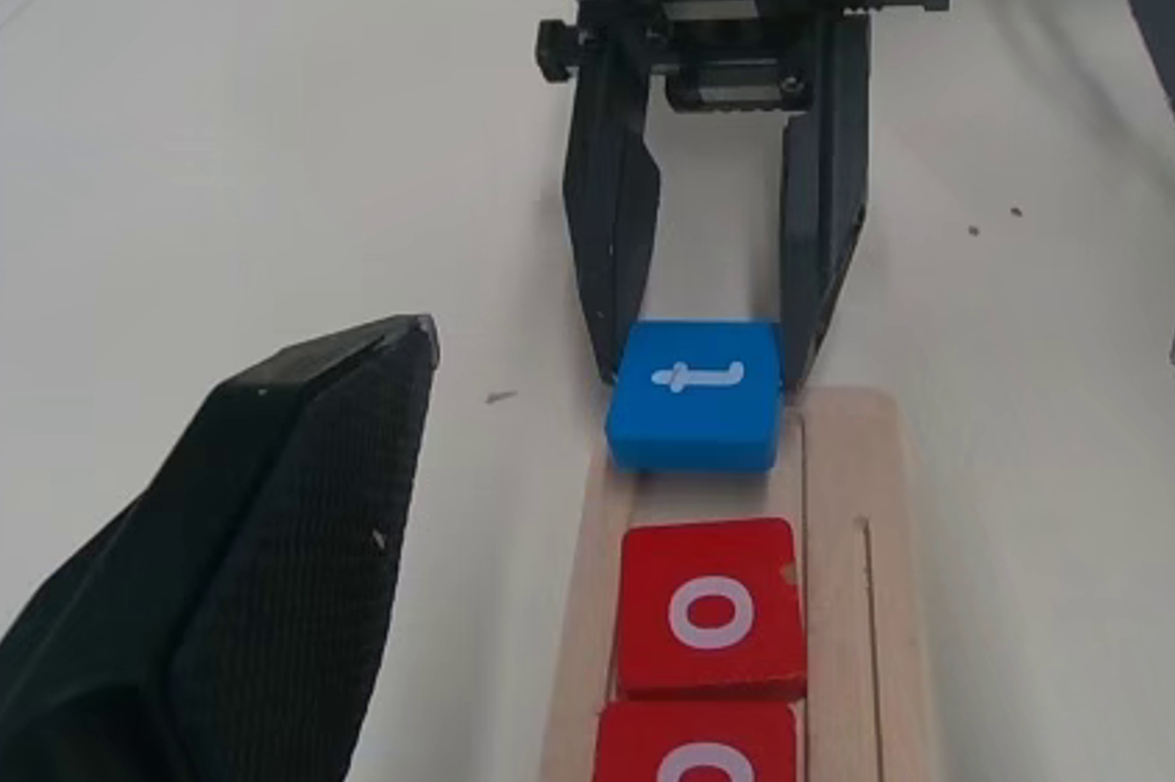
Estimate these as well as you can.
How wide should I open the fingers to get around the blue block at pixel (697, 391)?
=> 1.2 inches
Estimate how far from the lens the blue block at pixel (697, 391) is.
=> 8.3 inches
